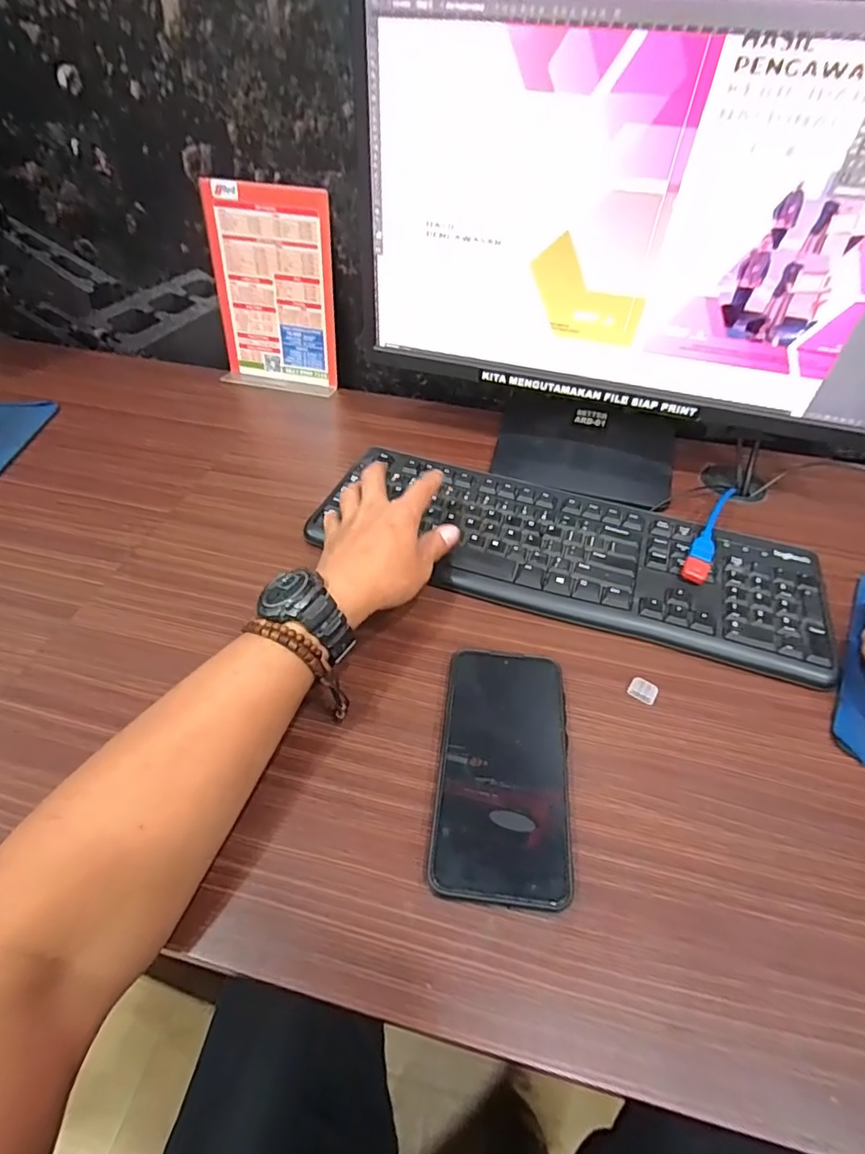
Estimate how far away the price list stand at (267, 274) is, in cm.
63.7
